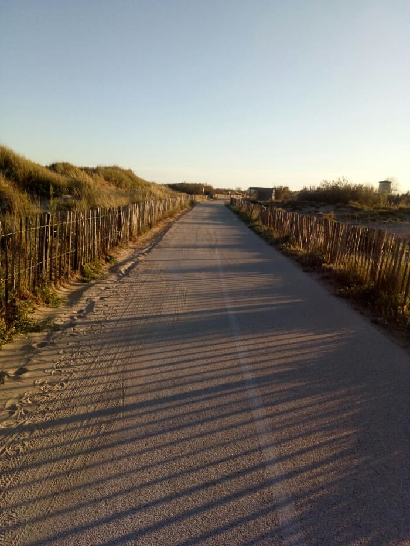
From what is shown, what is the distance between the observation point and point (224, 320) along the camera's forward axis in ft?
23.8

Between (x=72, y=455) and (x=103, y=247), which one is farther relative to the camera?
(x=103, y=247)

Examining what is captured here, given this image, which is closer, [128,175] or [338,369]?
[338,369]

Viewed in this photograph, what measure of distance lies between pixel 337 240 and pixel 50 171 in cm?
1757

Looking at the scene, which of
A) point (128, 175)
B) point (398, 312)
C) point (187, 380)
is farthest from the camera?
point (128, 175)

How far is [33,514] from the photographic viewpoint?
2.84 meters

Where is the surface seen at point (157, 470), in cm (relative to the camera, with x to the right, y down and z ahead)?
(-35, 146, 331)

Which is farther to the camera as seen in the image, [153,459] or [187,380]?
[187,380]

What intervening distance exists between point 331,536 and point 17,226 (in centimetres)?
614

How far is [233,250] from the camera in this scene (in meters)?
16.7

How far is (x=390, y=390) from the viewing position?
480cm

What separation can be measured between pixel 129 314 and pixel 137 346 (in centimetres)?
161

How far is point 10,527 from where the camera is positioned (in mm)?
2721

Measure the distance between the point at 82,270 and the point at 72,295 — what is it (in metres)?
1.95

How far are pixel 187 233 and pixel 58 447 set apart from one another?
63.6 ft

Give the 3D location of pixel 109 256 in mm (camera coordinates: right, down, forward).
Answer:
(-2833, -485, 13203)

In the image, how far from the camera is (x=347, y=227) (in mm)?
11789

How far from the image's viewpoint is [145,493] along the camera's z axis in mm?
3043

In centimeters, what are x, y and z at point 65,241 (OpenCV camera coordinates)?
(-290, -66, 927)

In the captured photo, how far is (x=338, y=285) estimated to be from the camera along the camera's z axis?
10.4 metres

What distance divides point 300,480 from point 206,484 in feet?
2.29

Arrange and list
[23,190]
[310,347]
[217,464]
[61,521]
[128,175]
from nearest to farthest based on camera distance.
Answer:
[61,521], [217,464], [310,347], [23,190], [128,175]

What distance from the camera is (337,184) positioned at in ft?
178
